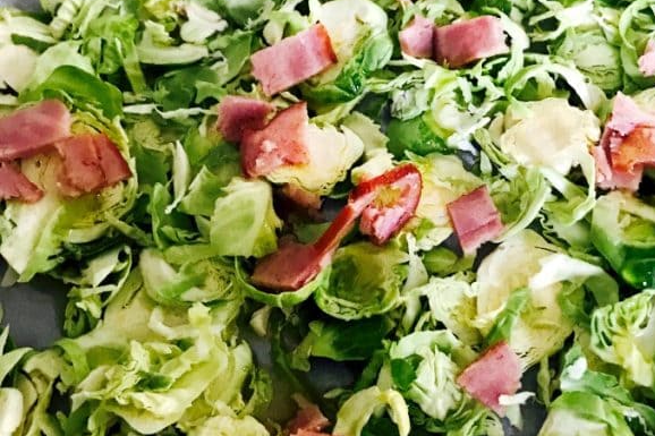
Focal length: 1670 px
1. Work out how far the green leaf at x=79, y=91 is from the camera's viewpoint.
Approximately 0.437 m.
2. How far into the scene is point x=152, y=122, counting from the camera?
Approximately 0.446 m.
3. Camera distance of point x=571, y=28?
Approximately 0.454 m.
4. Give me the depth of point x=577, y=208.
Approximately 0.418 m.
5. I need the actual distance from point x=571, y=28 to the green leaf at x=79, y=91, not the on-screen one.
Approximately 0.132 m.
